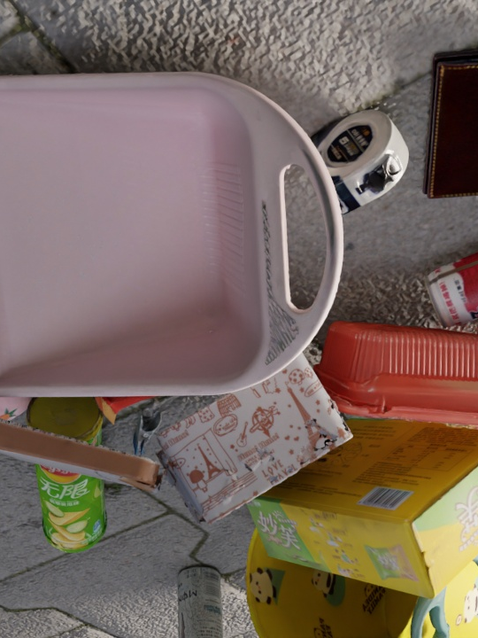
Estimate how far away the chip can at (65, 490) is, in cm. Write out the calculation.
Edges: (64, 397), (67, 552)
True size across the line of sight ≈ 15.9 cm
Apparent size = √((67 - 64)² + (552 - 397)²) = 155 px
Focal length ≈ 810 px
Depth = focal length · true size / apparent size = 810 · 15.9 / 155 = 83.1 cm
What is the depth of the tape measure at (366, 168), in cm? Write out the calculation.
Edges: (345, 116), (381, 196)
True size across the line of sight ≈ 6.2 cm
Apparent size = √((381 - 345)² + (196 - 116)²) = 88 px
Depth = focal length · true size / apparent size = 810 · 6.2 / 88 = 57.1 cm
